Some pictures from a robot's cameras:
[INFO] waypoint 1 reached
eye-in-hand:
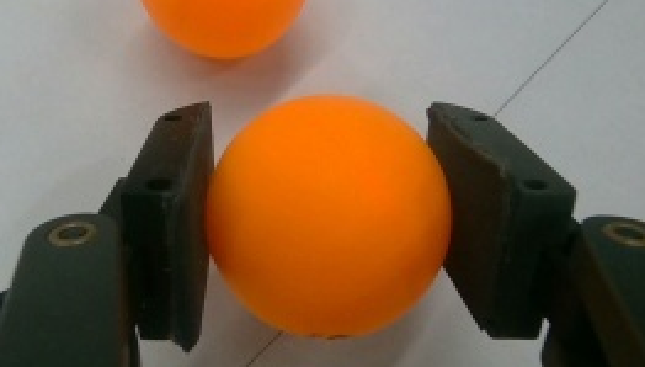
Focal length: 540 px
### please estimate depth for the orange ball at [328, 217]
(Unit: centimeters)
Around 7.3cm

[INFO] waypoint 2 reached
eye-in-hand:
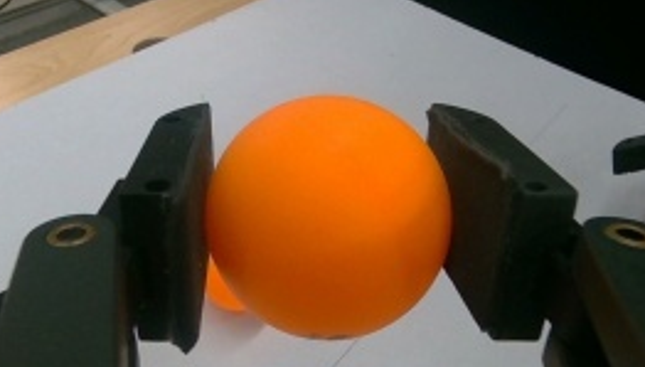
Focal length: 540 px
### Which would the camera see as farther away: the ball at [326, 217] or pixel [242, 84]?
Pixel [242, 84]

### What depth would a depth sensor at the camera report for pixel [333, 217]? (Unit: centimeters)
Around 8.7cm

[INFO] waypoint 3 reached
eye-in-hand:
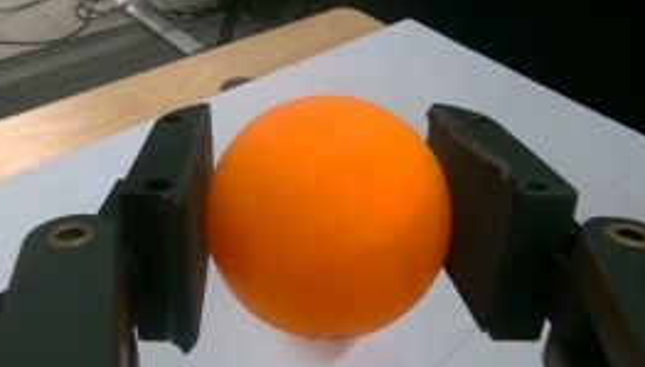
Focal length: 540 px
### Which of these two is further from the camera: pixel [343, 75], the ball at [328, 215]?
Pixel [343, 75]

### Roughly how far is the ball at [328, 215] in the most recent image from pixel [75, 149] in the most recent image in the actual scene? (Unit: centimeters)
Around 41.7cm

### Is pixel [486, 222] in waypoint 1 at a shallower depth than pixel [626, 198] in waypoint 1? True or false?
True

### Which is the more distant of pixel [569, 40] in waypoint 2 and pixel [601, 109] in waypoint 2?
Pixel [569, 40] in waypoint 2

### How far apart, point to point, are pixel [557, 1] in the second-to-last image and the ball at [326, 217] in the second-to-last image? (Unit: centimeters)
Around 115.2cm

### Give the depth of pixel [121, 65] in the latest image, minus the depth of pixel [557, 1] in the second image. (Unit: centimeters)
69.7cm

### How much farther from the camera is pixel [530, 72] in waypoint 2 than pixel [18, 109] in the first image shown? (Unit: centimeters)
39.3cm

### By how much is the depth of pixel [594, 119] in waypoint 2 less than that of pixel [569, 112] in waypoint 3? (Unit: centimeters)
8.4cm

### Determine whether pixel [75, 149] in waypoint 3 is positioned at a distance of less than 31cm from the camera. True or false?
False

